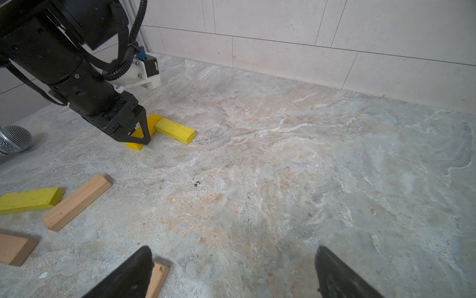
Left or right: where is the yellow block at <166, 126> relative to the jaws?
Left, judging by the image.
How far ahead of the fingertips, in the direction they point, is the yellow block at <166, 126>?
Roughly 27.9 cm ahead of the tips.
